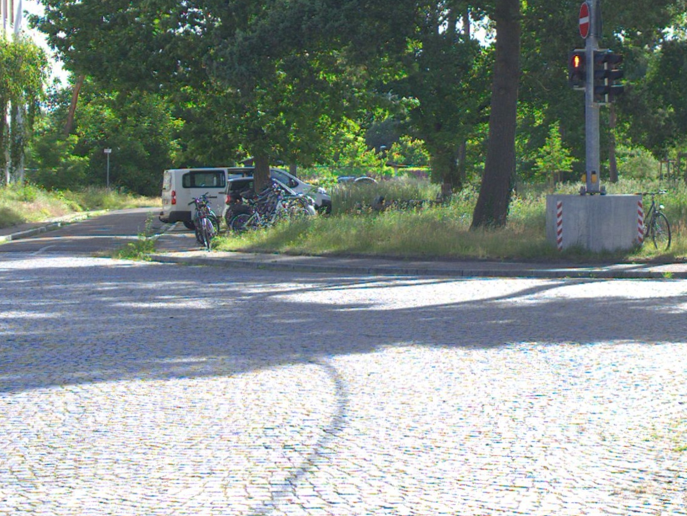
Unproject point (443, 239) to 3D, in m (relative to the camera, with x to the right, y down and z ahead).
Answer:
(1.77, -0.33, 37.73)

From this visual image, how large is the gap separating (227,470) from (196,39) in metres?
43.5

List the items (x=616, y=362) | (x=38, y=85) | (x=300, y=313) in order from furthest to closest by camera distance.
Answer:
(x=38, y=85)
(x=300, y=313)
(x=616, y=362)

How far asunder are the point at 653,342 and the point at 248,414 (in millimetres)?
6804

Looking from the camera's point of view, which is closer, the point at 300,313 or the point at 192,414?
the point at 192,414

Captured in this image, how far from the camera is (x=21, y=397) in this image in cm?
1439

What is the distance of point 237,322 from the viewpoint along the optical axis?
21.5 m

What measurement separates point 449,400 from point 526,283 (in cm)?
1403

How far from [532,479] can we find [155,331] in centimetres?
995

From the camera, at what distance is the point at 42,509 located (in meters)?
9.71

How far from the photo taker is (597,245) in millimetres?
34763

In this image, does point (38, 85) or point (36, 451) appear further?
point (38, 85)

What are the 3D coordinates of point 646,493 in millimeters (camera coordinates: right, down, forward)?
(1489, 1146, 10447)

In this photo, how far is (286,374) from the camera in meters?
15.9

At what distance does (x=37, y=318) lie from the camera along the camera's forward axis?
22508 millimetres

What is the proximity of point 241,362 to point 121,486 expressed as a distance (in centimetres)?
674

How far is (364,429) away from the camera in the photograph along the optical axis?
41.8 ft

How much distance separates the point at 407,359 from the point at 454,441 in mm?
5182

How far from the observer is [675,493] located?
10510mm

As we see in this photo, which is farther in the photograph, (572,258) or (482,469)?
(572,258)

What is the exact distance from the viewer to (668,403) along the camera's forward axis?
14335 mm

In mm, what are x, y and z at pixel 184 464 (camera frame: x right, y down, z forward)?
(-832, 1072, 11106)

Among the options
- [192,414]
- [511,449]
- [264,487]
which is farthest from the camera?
[192,414]
